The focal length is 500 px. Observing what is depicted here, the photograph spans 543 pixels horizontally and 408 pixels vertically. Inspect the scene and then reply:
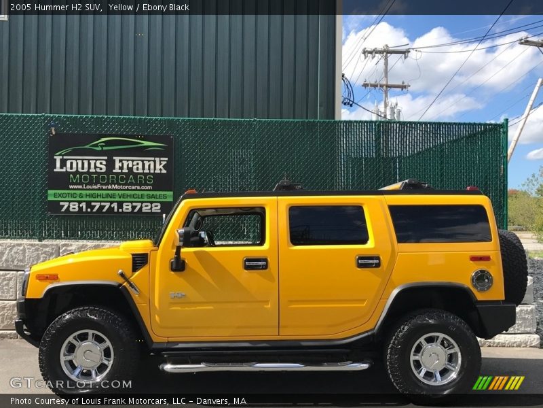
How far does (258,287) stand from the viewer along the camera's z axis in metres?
4.65

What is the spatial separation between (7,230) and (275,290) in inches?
196

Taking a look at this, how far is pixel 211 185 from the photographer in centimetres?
775

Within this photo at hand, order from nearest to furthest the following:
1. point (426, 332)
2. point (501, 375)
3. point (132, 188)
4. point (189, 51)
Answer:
point (426, 332)
point (501, 375)
point (132, 188)
point (189, 51)

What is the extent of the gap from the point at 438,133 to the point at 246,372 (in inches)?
189

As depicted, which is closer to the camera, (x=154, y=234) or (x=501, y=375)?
(x=501, y=375)

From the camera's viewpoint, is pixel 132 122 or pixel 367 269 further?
pixel 132 122

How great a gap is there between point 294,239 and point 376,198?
90 cm

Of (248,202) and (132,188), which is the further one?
(132,188)

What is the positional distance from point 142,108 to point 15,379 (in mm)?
5314

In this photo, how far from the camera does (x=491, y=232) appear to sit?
4742 mm

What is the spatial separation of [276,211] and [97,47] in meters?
6.35

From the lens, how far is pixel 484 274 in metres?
4.68

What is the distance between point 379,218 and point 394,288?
67 cm

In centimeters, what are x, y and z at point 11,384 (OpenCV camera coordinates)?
(-277, 192, 527)

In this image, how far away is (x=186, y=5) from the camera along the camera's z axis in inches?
368

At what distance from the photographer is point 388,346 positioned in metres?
4.68

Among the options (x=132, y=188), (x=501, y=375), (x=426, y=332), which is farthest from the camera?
(x=132, y=188)

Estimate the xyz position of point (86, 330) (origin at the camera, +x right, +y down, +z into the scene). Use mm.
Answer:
(-1737, 1188, 4652)

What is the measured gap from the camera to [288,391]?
5.12m

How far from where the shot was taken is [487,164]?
309 inches

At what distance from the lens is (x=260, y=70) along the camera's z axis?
938 cm

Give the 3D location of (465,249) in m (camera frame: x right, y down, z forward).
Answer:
(1.85, 0.43, 4.71)
